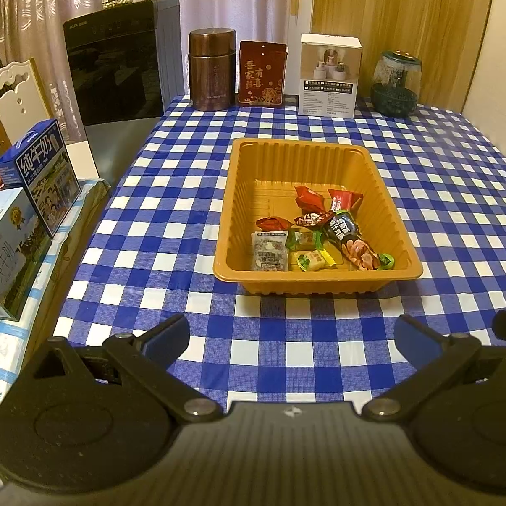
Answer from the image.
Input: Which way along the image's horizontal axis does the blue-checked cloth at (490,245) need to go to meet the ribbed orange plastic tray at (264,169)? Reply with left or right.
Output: Left.
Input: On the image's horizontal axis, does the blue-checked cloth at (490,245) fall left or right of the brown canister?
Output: Right.
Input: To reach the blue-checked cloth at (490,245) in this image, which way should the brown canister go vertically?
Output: Down.
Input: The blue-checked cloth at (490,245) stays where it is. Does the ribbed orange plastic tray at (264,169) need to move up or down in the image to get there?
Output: Down.
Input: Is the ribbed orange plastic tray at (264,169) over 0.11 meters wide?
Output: Yes.
